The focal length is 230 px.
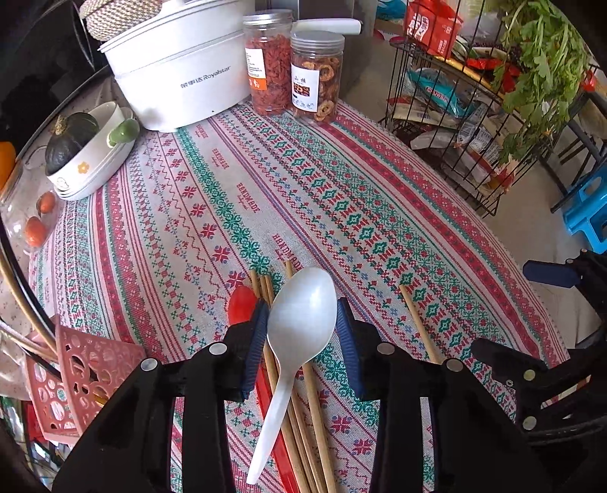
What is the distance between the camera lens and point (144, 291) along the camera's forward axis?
17.8 cm

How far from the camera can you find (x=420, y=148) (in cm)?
37.8

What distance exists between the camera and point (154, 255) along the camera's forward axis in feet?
0.635

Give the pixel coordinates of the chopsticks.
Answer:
(315, 411)

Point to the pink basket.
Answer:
(91, 375)

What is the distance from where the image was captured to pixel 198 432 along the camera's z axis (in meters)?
0.040

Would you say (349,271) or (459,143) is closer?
(349,271)

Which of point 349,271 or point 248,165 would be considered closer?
point 349,271

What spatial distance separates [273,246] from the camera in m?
0.199

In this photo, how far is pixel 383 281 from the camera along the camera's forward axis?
184 mm

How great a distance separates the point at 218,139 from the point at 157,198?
0.105 meters

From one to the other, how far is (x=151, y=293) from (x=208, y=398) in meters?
0.167

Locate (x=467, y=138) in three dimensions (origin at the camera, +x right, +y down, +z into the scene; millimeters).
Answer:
(271, -180, 283)

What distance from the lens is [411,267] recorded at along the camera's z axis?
188 mm

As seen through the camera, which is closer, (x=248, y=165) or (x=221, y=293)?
(x=221, y=293)

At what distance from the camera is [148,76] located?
0.565 ft

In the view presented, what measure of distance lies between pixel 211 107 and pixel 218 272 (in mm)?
222

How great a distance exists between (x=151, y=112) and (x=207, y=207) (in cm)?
18.0

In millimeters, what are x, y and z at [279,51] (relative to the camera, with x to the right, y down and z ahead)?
(-27, -223, 195)
